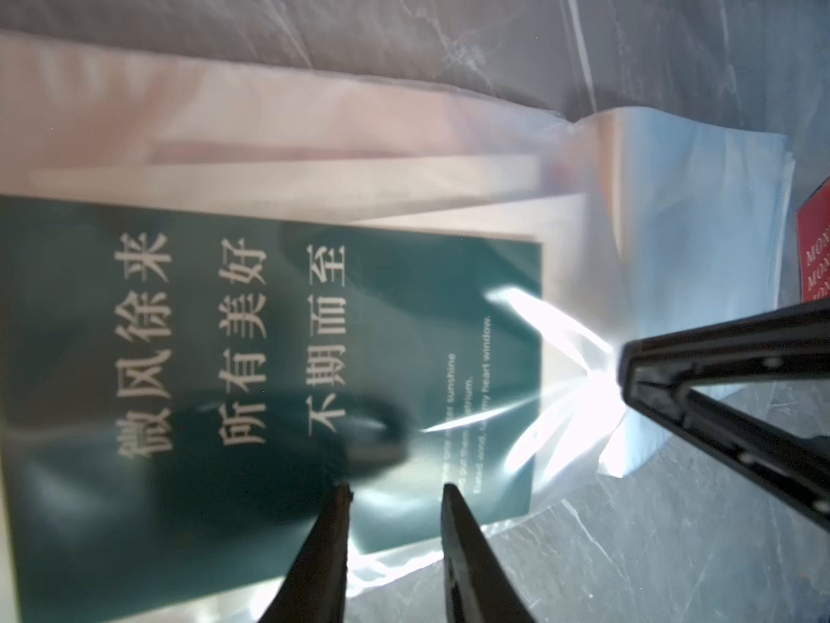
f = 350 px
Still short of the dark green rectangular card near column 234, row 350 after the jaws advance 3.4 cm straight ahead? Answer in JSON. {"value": false}
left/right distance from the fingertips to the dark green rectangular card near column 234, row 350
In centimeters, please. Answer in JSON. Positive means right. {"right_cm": -4.3}
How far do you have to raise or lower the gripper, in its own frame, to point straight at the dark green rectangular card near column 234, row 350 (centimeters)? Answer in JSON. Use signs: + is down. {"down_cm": -3.7}
